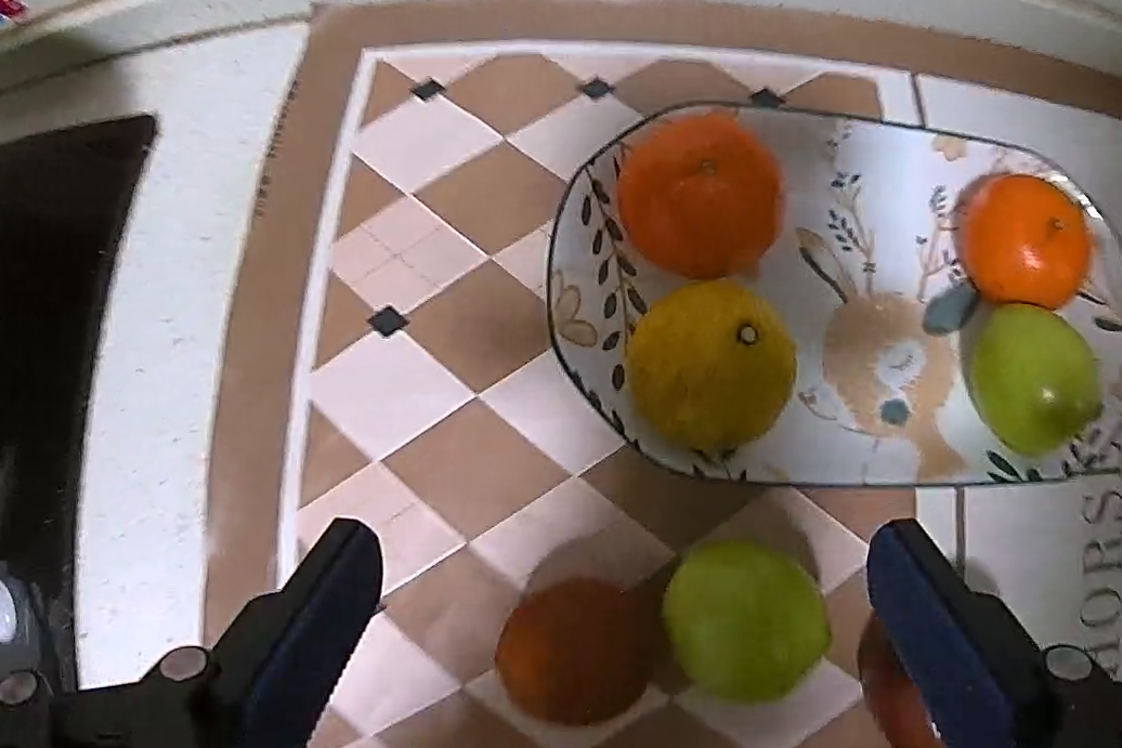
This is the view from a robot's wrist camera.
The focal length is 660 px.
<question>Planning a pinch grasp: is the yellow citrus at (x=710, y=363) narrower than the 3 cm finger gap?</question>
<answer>No.</answer>
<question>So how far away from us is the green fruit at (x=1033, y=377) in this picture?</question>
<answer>21.8 cm.</answer>
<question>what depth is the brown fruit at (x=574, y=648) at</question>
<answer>20.0 cm.</answer>
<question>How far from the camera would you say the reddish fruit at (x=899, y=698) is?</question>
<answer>20.2 cm.</answer>
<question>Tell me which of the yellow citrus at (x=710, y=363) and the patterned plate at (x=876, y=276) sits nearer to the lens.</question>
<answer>The yellow citrus.</answer>
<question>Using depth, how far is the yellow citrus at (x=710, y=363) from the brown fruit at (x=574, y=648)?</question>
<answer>10.3 cm.</answer>
